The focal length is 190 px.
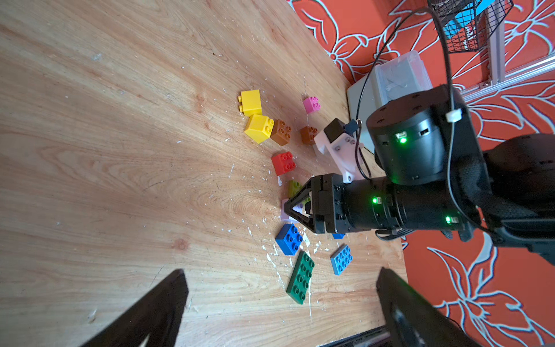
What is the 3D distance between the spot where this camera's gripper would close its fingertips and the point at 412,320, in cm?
5.4

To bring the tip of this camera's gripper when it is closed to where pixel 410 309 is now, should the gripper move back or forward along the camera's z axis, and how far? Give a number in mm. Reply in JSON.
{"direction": "back", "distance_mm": 26}

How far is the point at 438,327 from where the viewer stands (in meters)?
0.06

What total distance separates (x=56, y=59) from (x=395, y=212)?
13.92 inches

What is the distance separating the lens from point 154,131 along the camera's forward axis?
0.711 ft

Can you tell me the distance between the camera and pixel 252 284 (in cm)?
25.4

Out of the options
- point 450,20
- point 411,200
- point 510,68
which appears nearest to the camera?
point 411,200

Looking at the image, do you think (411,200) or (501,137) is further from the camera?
(501,137)

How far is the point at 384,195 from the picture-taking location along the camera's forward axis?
0.711ft

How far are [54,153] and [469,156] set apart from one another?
0.34 meters

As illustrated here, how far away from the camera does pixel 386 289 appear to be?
8.5 centimetres

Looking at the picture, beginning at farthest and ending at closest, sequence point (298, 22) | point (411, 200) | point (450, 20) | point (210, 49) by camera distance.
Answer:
point (298, 22), point (450, 20), point (210, 49), point (411, 200)

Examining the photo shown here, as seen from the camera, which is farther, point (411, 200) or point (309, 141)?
point (309, 141)

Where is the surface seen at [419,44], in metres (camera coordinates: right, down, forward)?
(0.445, -0.368, 0.617)

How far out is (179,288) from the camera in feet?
0.30

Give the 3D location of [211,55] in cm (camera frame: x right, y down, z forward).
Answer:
(-10.5, -16.1, 29.8)

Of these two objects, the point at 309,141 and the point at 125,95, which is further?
the point at 309,141

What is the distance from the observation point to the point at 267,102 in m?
0.36

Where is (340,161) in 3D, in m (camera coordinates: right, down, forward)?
(0.085, -0.009, 0.273)

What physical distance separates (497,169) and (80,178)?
357 millimetres

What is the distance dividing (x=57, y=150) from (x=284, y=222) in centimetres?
26.8

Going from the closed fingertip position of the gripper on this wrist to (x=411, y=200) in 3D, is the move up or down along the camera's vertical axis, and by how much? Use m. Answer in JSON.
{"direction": "up", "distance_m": 0.019}

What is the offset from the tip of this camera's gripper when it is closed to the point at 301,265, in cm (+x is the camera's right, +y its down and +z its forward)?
(3.4, 9.7, 21.7)

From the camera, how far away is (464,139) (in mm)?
162

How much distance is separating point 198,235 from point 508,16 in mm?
887

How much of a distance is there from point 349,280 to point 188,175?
381 mm

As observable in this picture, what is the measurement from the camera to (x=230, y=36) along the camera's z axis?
0.34 meters
